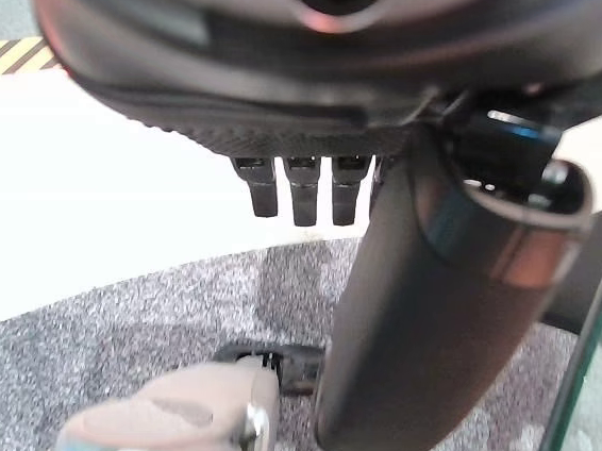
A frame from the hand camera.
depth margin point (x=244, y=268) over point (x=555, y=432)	33 centimeters.
